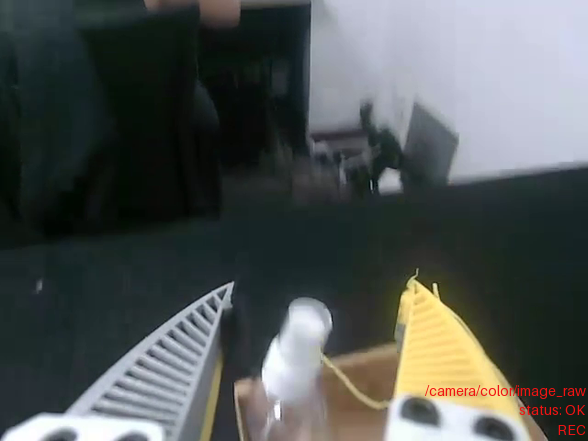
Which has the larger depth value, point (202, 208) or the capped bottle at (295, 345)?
I'd go with point (202, 208).
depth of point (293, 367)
About 16.5 cm.
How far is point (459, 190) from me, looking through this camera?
Its depth is about 46.2 cm.
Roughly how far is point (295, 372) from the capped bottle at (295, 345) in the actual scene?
1.6 cm
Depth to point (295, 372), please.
Close to 16.6 cm.
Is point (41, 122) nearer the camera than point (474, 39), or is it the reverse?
Should be point (41, 122).
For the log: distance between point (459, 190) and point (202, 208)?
Roughly 41.7 cm.
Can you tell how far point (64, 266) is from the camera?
Depth: 39.6 cm.
